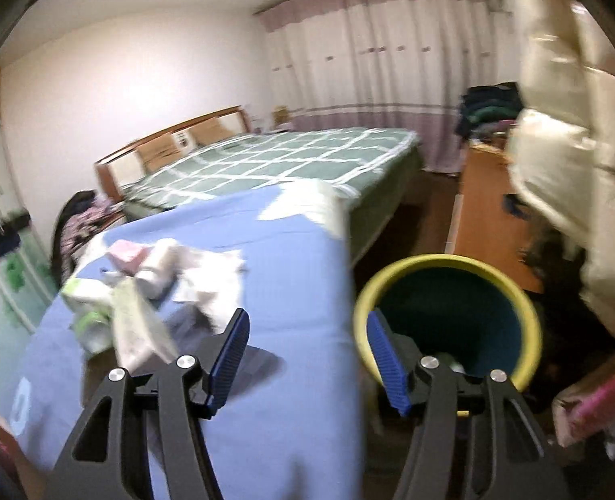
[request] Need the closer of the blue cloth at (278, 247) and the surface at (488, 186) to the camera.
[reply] The blue cloth at (278, 247)
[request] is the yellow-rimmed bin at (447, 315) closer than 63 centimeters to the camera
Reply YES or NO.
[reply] YES
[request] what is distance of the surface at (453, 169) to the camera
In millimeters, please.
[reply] Approximately 2324 millimeters
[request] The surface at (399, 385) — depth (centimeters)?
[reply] Approximately 6.9 centimeters
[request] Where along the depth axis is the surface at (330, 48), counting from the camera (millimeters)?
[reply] Approximately 2310 millimeters
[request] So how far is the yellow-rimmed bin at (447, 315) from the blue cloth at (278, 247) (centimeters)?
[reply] Approximately 29.1 centimeters
